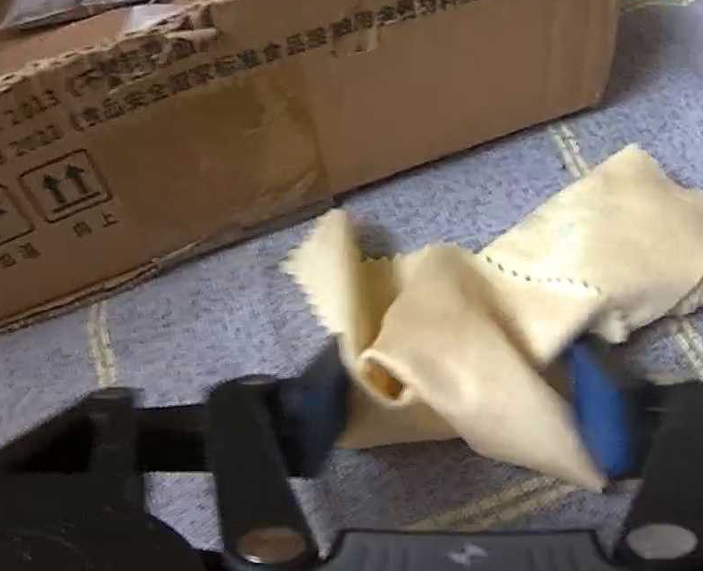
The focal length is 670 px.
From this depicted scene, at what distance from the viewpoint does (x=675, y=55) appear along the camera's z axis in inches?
8.64

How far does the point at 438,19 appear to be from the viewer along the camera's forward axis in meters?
0.155

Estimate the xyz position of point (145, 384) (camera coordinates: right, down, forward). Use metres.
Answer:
(-0.057, 0.028, 0.177)

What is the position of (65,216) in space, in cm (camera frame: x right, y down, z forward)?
(-7.6, -1.6, 16.5)

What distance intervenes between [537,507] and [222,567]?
0.100 meters

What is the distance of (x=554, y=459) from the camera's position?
0.420ft

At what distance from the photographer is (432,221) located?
19.6cm

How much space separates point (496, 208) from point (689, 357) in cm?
7.3

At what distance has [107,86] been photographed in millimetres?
140

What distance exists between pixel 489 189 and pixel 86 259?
0.400ft

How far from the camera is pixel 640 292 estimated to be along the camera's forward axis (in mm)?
154

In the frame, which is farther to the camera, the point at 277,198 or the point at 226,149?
the point at 277,198

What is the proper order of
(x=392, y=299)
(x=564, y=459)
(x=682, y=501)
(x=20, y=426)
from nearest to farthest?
1. (x=682, y=501)
2. (x=564, y=459)
3. (x=392, y=299)
4. (x=20, y=426)

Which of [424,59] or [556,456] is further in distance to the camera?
[424,59]

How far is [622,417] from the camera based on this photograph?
10.0 centimetres

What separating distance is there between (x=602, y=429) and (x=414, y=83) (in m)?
0.105

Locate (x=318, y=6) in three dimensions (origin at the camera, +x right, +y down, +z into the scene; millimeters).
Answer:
(-9, -63, 142)

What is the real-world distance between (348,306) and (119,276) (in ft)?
0.262

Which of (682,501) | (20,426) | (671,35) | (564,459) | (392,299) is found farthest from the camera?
(671,35)

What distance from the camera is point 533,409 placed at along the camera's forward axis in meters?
0.129

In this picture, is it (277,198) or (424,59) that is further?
(277,198)

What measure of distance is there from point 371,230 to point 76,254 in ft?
0.284

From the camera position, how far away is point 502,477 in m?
0.151
